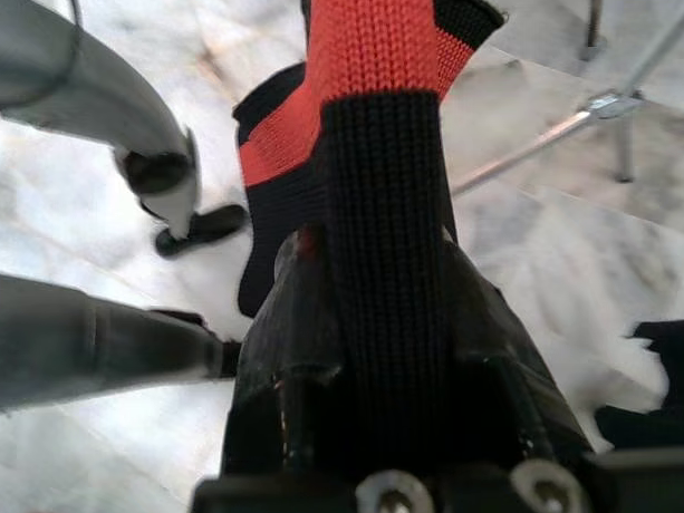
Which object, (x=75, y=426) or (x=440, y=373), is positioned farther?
(x=75, y=426)

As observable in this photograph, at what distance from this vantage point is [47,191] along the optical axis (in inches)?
36.11

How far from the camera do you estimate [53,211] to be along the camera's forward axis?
0.904 meters

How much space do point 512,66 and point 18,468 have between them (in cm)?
130.8

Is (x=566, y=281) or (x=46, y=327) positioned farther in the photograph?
(x=566, y=281)

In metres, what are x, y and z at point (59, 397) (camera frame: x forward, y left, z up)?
(0.350, 0.220, -0.110)

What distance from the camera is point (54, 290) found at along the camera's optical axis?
13.79 inches

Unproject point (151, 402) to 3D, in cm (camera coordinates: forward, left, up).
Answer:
(83.0, 35.1, -26.8)

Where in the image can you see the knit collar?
(383, 244)

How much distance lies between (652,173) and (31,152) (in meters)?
1.341

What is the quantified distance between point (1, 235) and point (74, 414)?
38.4 cm

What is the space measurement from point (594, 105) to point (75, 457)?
1066mm

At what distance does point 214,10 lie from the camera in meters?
1.050

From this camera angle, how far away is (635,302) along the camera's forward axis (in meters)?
0.923

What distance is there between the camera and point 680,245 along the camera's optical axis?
953 millimetres

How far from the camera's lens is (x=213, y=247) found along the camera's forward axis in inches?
35.22

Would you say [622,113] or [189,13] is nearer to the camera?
[622,113]

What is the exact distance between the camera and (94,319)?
36.8 cm
